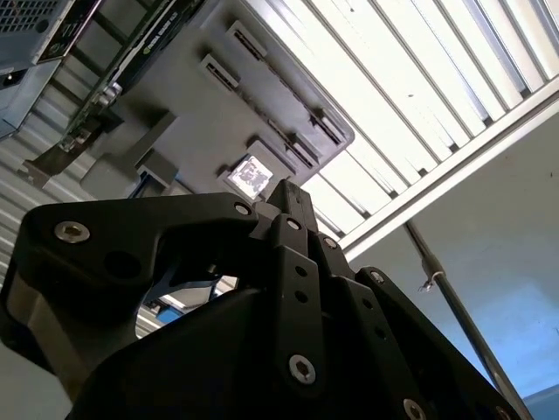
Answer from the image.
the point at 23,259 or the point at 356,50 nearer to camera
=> The point at 23,259
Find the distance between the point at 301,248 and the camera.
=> Approx. 110mm
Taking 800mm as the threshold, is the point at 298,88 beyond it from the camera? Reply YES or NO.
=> NO
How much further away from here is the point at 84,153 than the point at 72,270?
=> Approx. 304mm
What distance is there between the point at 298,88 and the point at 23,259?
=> Approx. 295mm
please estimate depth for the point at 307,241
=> Approx. 125mm
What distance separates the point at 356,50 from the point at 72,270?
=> Approx. 317mm
